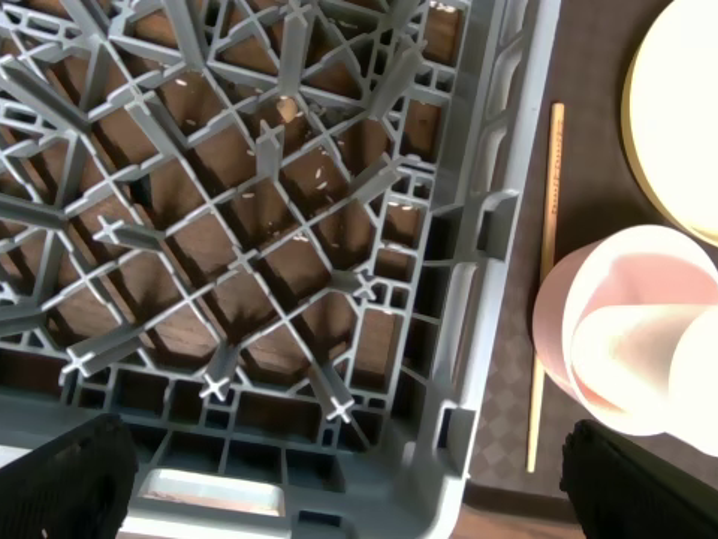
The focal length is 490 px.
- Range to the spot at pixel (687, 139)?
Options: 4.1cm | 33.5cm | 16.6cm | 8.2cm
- 33.5cm
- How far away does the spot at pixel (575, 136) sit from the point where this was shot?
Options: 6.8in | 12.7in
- 12.7in
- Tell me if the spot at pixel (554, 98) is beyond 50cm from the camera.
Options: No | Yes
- No
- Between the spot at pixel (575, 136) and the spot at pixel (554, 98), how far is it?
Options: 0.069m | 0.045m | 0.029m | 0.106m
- 0.029m
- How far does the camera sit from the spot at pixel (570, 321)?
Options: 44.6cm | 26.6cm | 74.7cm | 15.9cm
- 26.6cm
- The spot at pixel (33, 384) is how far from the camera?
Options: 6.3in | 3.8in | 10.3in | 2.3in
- 10.3in
